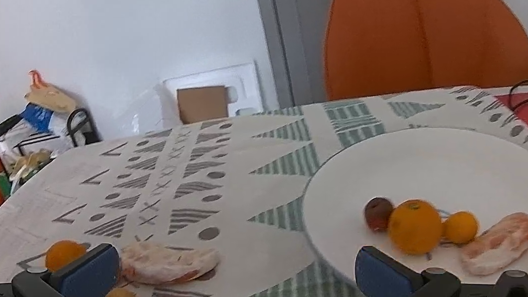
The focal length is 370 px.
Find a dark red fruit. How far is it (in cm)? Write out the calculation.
Location: (378, 213)
Endpoints: (371, 231), (382, 197)
Apparent size = √((382 - 371)² + (231 - 197)²) = 36 px
True size ≈ 2.6 cm
Depth = focal length × true size / apparent size = 370 × 2.6 / 36 = 26.7 cm
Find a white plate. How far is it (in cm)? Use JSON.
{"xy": [473, 153], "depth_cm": 27.6}
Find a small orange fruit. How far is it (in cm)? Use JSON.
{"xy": [460, 226], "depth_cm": 21.6}
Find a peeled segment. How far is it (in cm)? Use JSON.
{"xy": [498, 249], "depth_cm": 18.5}
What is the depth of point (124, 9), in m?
1.64
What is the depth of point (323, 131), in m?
0.43
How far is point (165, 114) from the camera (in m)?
1.69
